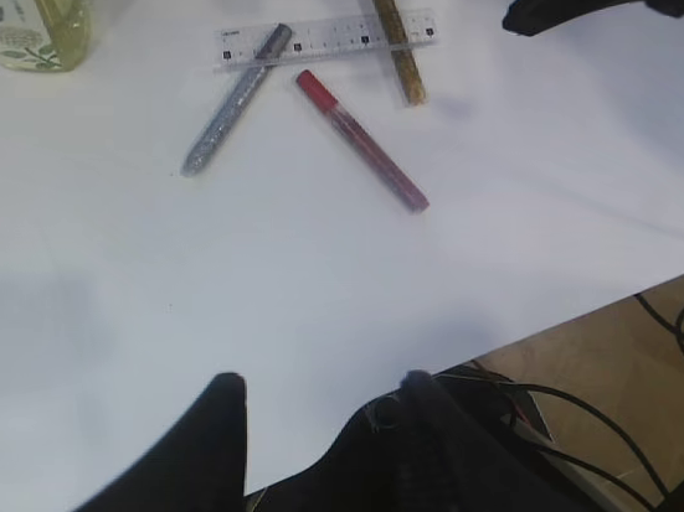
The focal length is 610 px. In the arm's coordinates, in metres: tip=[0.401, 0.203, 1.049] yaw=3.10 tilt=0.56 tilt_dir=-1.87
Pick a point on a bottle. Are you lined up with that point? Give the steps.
Bottle: at (20, 19)
Going straight down, the gripper lands at: (248, 375)
Offset right in the image ≈ -0.137 m
Offset up in the image ≈ 0.198 m
Image right, in the arm's axes = (cos(yaw), sin(yaw)) = (cos(3.10), sin(3.10)) = (-0.999, 0.042)
Image up, in the arm's axes = (-sin(yaw), cos(yaw)) = (-0.042, -0.999)
Move = offset right * image right + offset up * image up = -0.137 * (-0.999, 0.042) + 0.198 * (-0.042, -0.999) = (0.129, -0.204) m
Goal = tip + move = (0.401, 0.203) + (0.129, -0.204) = (0.530, -0.001) m
Length of the move = sqrt(0.129^2 + (-0.204)^2) = 0.241 m
Lined up (within 0.02 m)? 0.241 >= 0.02, so no
